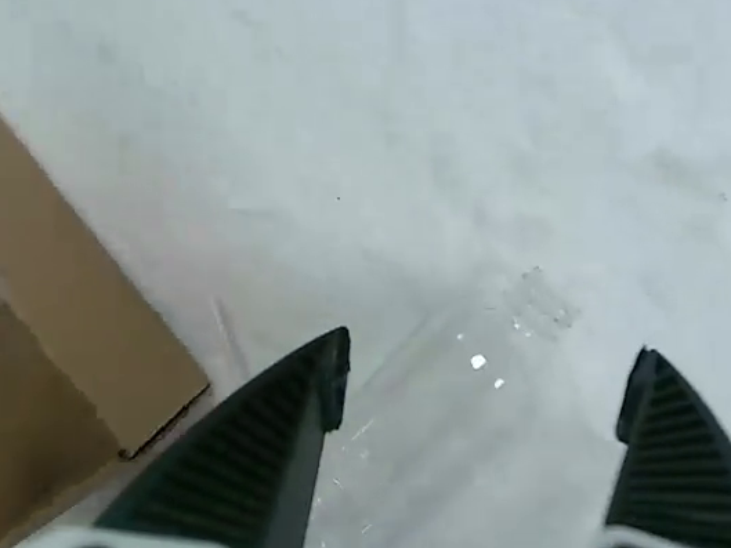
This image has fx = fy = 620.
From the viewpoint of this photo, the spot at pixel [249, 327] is 233 millimetres away.
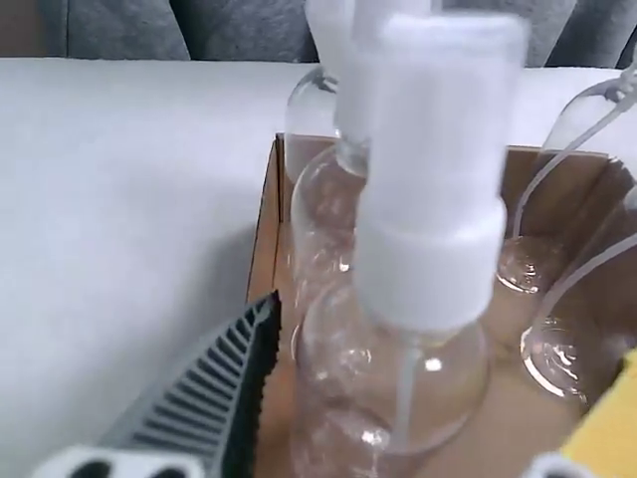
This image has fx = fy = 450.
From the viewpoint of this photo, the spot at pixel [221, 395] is 93 millimetres away.
